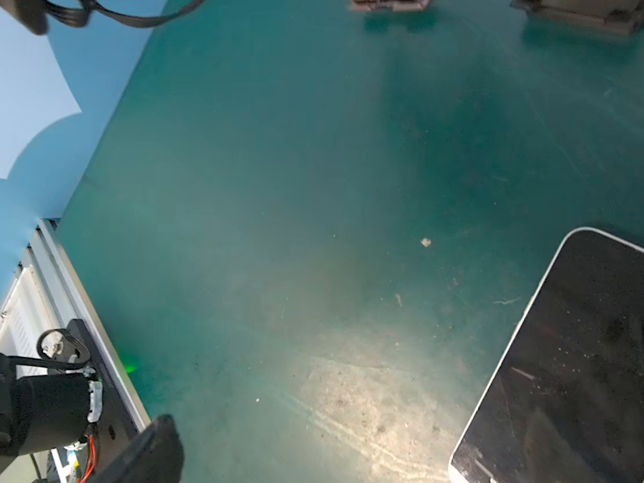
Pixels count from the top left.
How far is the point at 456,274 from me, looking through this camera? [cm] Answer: 23.8 centimeters.
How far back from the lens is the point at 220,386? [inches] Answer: 13.1 inches.
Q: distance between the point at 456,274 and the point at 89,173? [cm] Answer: 53.2 centimeters.
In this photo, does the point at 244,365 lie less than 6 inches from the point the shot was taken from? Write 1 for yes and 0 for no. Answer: 0
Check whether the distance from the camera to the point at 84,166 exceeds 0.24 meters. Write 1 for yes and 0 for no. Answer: 1
